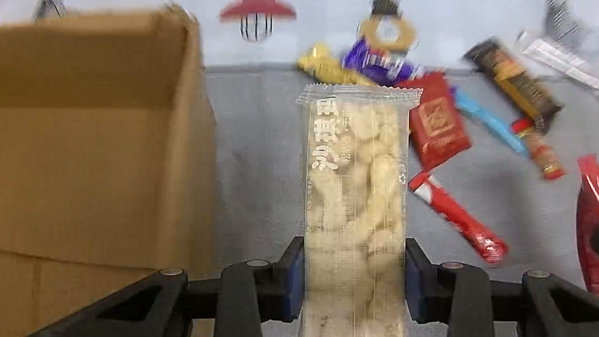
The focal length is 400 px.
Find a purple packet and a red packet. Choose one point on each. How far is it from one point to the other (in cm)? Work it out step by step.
Purple packet: pixel (386, 68), depth ~ 34.6 cm
Red packet: pixel (439, 135), depth ~ 34.4 cm
Gap in the image plane ~ 7.6 cm
Depth gap = 34.6 - 34.4 = 0.2 cm
Straight-line distance = sqrt(gap in the image plane**2 + depth gap**2) = sqrt(7.6**2 + 0.2**2) = 7.6 cm
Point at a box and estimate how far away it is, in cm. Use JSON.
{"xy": [79, 123], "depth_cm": 27.6}
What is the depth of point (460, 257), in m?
0.310
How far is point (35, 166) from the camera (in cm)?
25.0
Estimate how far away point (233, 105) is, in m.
0.342
